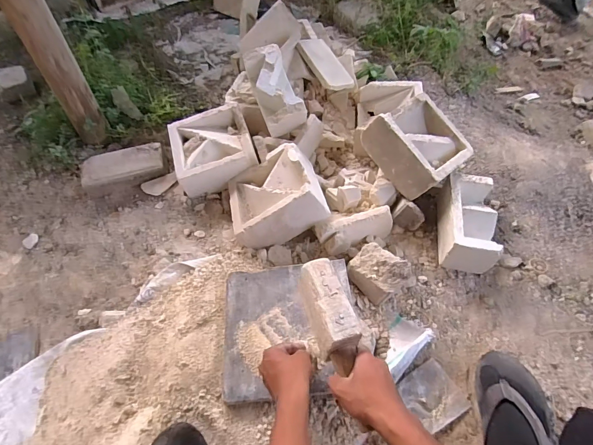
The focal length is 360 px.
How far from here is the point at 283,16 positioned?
3.446ft

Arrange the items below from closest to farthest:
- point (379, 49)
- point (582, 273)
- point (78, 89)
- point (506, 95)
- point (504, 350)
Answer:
point (504, 350) < point (582, 273) < point (78, 89) < point (379, 49) < point (506, 95)

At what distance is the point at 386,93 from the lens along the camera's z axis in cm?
105.6

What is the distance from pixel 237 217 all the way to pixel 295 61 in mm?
560

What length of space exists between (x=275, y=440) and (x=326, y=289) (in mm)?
218

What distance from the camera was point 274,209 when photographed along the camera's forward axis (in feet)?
2.524

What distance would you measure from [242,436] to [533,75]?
1.816 metres

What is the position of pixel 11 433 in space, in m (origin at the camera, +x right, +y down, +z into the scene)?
(-0.499, 0.370, 0.634)

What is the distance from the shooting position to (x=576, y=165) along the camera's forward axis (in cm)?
97.4

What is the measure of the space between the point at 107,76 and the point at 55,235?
20.17 inches

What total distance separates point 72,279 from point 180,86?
72.2 cm

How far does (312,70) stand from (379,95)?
21.5 centimetres

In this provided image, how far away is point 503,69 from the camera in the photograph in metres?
1.591

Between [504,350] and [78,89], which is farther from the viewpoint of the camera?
[78,89]

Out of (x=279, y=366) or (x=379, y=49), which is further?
(x=379, y=49)

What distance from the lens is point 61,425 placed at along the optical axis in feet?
2.059

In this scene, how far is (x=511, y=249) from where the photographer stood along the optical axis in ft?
2.688

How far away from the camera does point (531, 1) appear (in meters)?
1.865

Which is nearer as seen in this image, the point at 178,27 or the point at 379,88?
the point at 379,88

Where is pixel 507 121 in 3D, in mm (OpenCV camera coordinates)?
(715, -343, 1212)

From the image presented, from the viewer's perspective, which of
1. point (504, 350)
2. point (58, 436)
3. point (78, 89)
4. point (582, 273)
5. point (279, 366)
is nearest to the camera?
point (279, 366)

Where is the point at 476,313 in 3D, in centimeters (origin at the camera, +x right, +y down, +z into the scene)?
(37.5, 18.9, 74.6)

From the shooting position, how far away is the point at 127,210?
37.24 inches
